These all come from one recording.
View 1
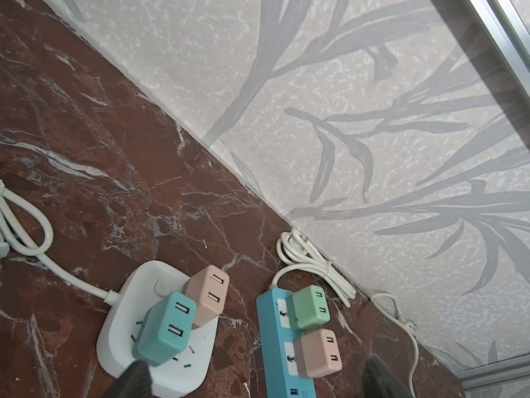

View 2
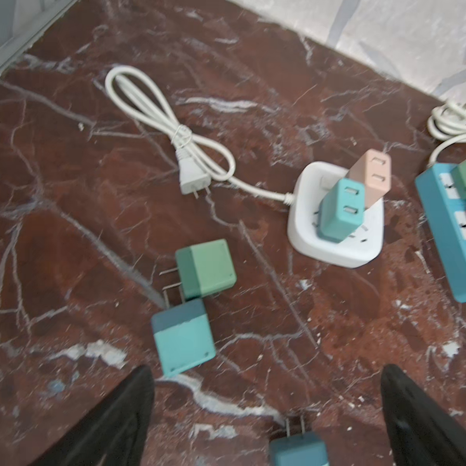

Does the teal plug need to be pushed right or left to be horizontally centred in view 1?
right
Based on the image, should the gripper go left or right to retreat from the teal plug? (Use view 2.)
left
